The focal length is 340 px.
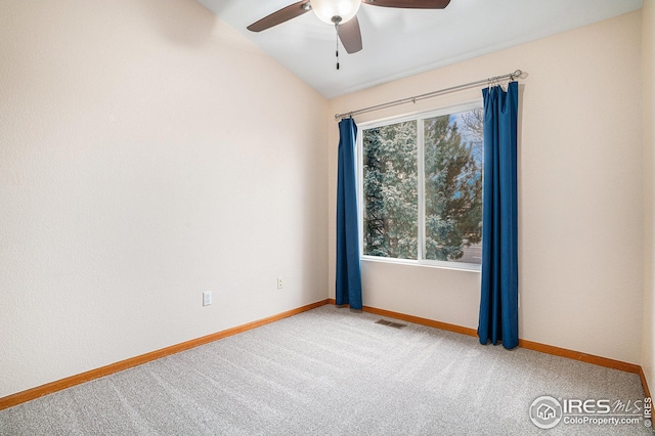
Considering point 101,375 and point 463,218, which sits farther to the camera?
point 463,218

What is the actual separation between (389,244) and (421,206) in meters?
0.57

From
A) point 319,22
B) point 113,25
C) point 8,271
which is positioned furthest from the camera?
point 319,22

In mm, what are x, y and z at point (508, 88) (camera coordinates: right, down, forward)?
(1481, -1061, 2787)

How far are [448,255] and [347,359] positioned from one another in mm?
1442

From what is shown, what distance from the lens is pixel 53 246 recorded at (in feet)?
7.09

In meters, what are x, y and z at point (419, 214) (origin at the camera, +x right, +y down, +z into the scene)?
(0.93, -0.04, 3.47)

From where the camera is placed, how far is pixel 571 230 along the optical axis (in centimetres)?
258

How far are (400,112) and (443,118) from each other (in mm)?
448

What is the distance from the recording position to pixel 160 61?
2.65 m

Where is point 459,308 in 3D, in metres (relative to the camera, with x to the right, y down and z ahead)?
(1.22, 0.84, 3.15)

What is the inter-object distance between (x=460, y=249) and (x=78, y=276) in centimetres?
308

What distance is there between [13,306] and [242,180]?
183cm

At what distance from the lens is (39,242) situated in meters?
2.11

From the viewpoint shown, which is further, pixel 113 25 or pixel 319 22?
pixel 319 22

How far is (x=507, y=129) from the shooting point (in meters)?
2.74

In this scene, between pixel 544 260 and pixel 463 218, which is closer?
pixel 544 260

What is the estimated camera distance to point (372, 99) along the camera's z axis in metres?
3.76

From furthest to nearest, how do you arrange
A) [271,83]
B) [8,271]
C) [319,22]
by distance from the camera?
[271,83] → [319,22] → [8,271]

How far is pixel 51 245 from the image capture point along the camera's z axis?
2.15m

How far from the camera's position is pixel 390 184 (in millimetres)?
3719

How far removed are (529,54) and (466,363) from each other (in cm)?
249

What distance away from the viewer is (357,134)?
3.96m
